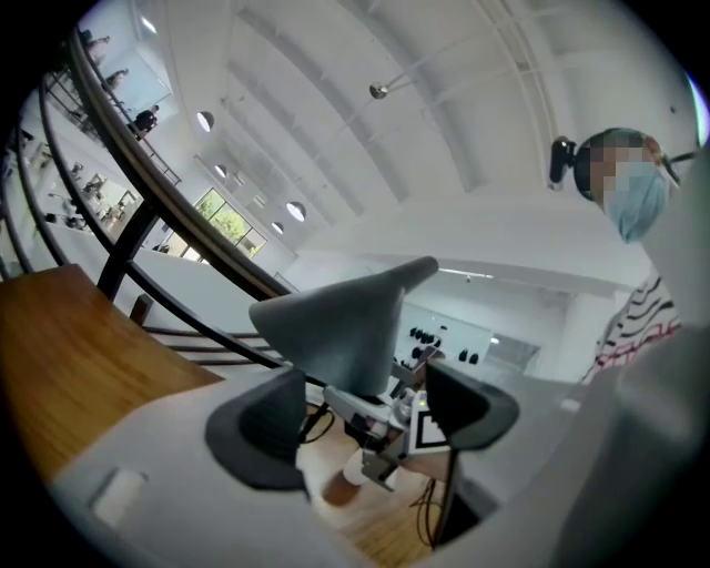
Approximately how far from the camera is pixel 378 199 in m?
3.717

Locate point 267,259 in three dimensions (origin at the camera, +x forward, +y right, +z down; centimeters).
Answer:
(577.1, -351.7, -85.6)

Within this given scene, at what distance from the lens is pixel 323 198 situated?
4537 millimetres

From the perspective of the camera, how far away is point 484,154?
65.61 inches

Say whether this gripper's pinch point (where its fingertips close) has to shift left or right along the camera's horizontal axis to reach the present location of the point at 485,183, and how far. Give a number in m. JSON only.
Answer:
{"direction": "right", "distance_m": 1.868}

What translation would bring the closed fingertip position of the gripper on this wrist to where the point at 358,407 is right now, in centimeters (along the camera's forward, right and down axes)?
(7.9, -1.2, 11.1)

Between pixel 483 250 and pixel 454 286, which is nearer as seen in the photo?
pixel 483 250

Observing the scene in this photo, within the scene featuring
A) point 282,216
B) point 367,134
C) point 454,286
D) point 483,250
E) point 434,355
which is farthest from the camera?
point 282,216

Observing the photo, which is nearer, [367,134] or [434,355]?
[434,355]

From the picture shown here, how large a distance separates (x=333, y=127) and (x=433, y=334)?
4.740 m

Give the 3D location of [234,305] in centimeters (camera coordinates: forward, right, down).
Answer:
(153.6, -136.1, 25.5)

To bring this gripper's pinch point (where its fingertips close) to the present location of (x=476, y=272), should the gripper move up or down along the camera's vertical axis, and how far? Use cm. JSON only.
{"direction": "up", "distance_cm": 15.3}

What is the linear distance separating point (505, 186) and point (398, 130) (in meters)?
1.890

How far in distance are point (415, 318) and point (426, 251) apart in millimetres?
2259

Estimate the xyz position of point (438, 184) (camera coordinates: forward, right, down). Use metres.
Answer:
(2.629, 1.382, -1.755)

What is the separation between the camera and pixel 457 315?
315.2 cm

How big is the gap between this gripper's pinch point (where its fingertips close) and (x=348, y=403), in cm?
13.8

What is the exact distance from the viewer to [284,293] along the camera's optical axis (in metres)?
0.467

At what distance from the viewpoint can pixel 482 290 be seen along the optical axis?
3079mm

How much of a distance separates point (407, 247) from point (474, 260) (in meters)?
0.979

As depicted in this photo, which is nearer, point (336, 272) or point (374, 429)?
point (374, 429)

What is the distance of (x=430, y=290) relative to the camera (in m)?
3.940

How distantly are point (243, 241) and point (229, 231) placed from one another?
641 millimetres

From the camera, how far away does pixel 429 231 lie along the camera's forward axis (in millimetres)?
2213

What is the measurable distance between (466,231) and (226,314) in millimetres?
2842

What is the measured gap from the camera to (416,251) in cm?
211.3

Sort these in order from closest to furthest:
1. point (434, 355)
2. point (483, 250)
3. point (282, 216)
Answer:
1. point (434, 355)
2. point (483, 250)
3. point (282, 216)
